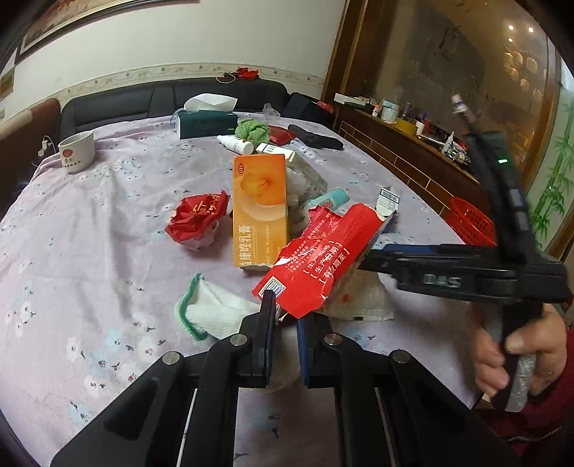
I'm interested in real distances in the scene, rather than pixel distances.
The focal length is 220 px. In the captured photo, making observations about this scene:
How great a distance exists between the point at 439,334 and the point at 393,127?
94.4 centimetres

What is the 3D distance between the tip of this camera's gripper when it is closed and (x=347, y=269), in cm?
4.2

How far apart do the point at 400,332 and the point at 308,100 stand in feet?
4.620

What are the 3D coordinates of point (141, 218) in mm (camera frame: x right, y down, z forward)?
(-171, -25, 222)

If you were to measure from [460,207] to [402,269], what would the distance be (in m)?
0.504

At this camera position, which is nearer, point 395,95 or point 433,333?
point 433,333

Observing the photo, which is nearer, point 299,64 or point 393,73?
point 393,73

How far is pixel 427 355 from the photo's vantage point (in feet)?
0.523

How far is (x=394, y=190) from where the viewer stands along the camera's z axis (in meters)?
0.431

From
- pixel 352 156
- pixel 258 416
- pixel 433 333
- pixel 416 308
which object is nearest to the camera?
pixel 258 416

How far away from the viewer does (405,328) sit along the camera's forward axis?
0.183 metres

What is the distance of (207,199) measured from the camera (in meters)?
0.218

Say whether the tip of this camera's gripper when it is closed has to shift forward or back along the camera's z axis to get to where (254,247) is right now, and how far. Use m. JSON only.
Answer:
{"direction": "forward", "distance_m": 0.053}

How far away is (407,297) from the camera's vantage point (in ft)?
0.705

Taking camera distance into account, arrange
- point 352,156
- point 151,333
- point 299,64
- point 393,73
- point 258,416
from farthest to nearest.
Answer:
point 299,64, point 393,73, point 352,156, point 151,333, point 258,416

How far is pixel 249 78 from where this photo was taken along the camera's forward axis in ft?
4.251

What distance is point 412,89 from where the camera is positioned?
0.884 meters

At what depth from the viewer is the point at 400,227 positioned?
0.325 metres

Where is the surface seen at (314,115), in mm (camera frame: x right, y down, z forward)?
(183, -800, 1267)

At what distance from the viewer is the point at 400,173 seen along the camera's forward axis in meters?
0.868

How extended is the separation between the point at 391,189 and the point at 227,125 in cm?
40.4

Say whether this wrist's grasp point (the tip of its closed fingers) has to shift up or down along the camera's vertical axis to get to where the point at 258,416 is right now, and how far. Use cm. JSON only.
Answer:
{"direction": "down", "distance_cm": 8.1}

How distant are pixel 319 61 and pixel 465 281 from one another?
6.707ft

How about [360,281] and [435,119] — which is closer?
[360,281]

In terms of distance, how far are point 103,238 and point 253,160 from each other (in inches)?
7.23

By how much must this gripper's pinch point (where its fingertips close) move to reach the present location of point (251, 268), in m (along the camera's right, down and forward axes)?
(-0.030, -0.009, 0.061)

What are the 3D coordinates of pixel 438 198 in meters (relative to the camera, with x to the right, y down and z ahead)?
(0.610, -0.162, 0.720)
